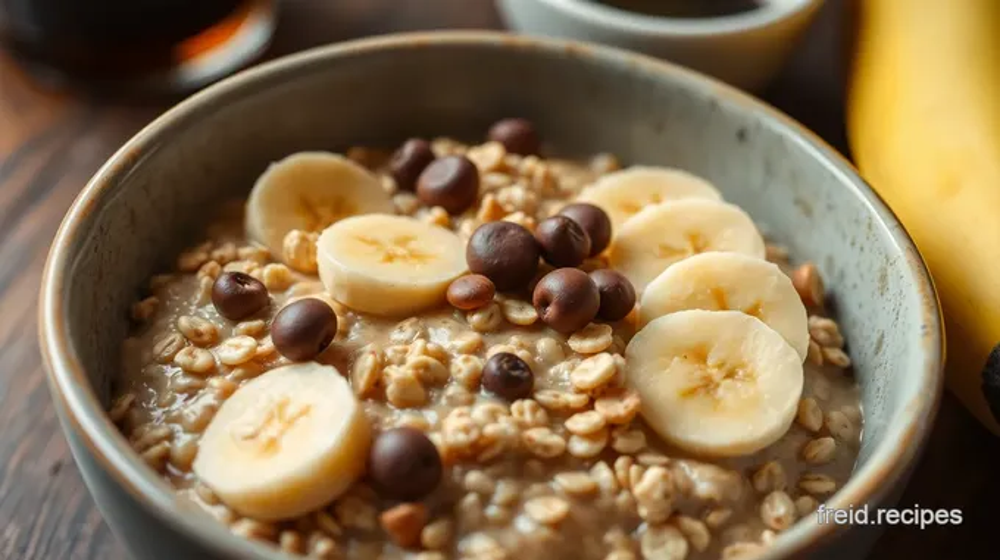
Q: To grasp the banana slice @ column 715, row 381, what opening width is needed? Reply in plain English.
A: The width of the banana slice @ column 715, row 381 is 3.1 centimetres.
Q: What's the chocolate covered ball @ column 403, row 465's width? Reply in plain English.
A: The breadth of the chocolate covered ball @ column 403, row 465 is about 1.3 centimetres.
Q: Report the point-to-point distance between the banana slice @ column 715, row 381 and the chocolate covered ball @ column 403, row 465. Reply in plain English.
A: The straight-line distance between the banana slice @ column 715, row 381 and the chocolate covered ball @ column 403, row 465 is 6.1 centimetres.
